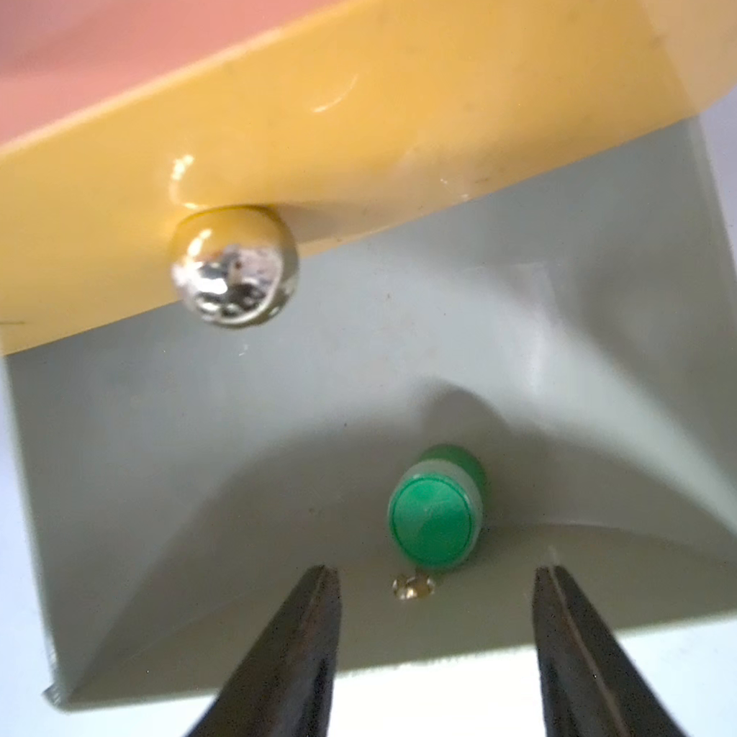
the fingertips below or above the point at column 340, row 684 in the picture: Above.
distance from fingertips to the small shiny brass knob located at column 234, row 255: 0.070 m.
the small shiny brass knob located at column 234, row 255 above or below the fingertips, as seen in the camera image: Above.
